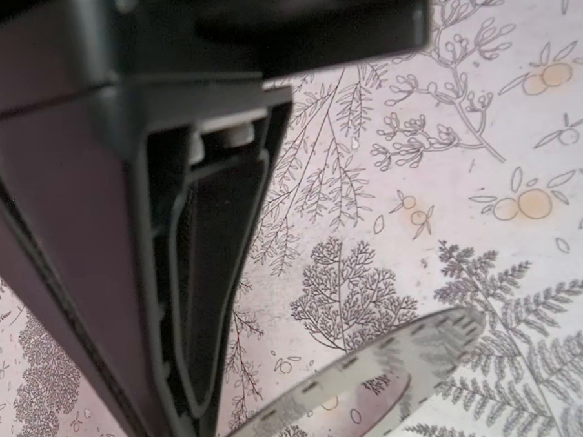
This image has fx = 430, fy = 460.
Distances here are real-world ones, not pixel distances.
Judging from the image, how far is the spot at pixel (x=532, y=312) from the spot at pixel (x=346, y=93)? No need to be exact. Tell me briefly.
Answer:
139 millimetres or so.
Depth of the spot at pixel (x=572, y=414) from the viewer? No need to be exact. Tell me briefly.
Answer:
Looks like 205 millimetres.
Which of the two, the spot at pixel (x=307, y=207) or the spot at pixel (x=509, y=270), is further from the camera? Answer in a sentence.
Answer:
That's the spot at pixel (x=307, y=207).
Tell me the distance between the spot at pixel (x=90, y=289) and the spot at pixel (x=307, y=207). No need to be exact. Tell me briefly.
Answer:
roughly 211 millimetres
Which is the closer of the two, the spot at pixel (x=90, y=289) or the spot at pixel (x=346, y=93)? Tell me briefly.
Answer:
The spot at pixel (x=90, y=289), by the look of it.
